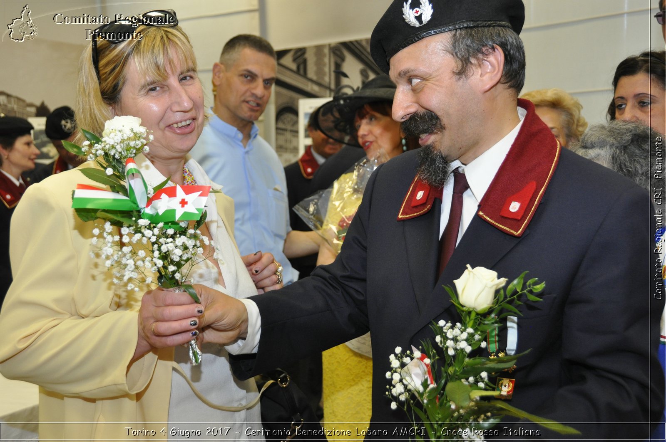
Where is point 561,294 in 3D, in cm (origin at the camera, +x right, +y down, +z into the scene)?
(62, 20, 148)

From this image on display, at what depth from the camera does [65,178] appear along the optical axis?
167cm

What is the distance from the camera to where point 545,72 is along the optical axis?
3729 millimetres

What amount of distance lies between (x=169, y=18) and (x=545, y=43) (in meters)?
2.69

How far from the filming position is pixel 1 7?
7.47ft

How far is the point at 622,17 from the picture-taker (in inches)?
121

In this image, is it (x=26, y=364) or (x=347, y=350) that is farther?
(x=347, y=350)

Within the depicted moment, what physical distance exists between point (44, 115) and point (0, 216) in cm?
88

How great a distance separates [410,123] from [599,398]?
966 millimetres

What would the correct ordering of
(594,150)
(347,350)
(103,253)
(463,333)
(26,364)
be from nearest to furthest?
(463,333)
(103,253)
(26,364)
(594,150)
(347,350)

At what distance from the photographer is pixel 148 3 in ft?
7.79

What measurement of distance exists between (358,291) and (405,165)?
0.49m

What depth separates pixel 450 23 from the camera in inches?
66.4

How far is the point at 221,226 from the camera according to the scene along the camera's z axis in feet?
6.89

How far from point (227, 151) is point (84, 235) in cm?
237

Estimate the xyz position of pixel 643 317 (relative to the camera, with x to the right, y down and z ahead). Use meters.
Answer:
(0.81, 0.25, 1.42)

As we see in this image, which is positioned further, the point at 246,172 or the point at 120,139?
the point at 246,172

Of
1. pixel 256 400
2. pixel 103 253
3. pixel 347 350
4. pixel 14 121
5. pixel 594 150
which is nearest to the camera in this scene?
pixel 103 253

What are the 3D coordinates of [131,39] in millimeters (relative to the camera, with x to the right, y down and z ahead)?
(-666, -601, 1796)

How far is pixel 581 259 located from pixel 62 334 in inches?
58.1

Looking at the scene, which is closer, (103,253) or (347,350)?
(103,253)

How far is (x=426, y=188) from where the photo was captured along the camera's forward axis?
1806 mm

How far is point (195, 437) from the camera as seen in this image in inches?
72.1
